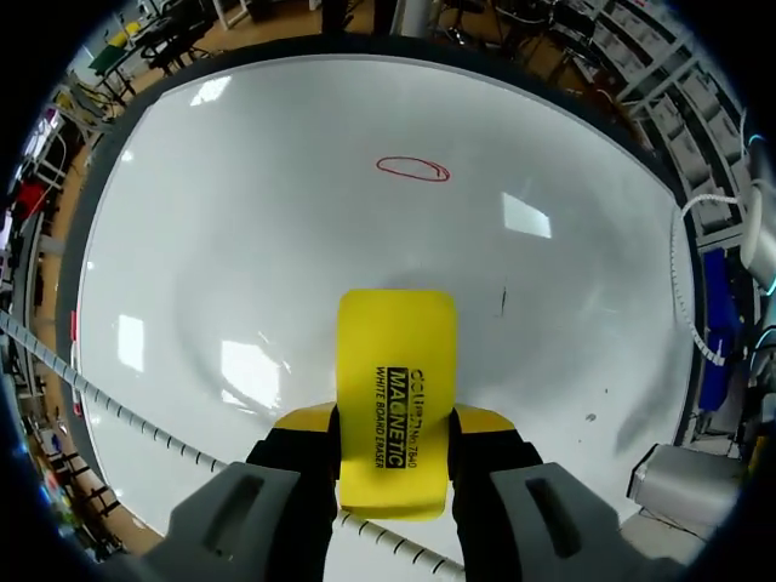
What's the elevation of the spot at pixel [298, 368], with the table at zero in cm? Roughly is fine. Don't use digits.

zero centimetres

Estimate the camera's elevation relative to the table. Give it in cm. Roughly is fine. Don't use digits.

fifteen centimetres

